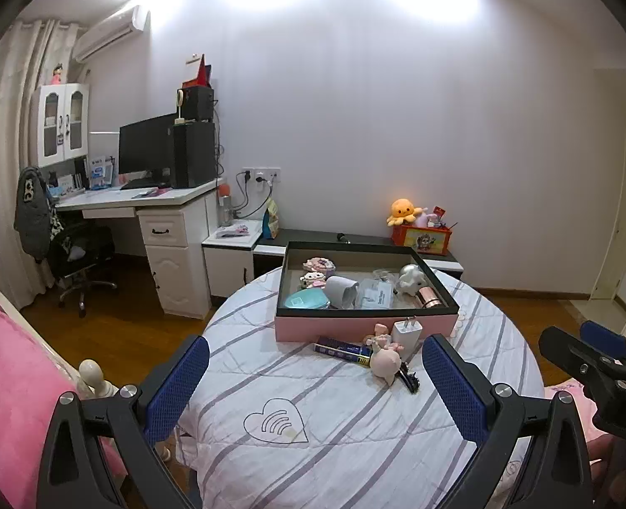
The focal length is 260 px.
(1) Figure out whether the surface at (269, 372) or the surface at (338, 71) is nearer the camera.
Solution: the surface at (269, 372)
(2) What's the straight distance from the surface at (435, 261) over to the surface at (269, 372)?
Solution: 1292 millimetres
(3) What's the depth to the surface at (158, 395)?
Solution: 62 millimetres
(4) Figure out whether the surface at (138, 362) or the surface at (236, 112) is nearer the camera.
Solution: the surface at (138, 362)
(5) The surface at (169, 147) is how far from the camera?
Solution: 1171 millimetres
